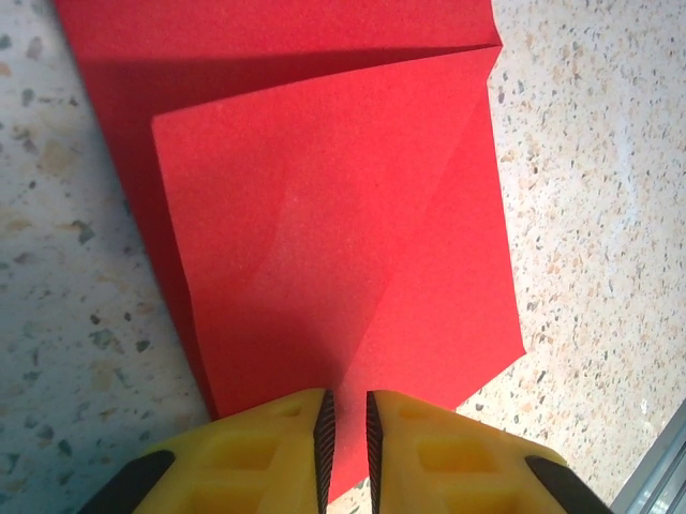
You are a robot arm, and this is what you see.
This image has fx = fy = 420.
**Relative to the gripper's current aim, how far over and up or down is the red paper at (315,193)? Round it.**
Left: 0.01 m, then up: 0.05 m.

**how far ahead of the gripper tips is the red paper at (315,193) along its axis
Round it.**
0.01 m.

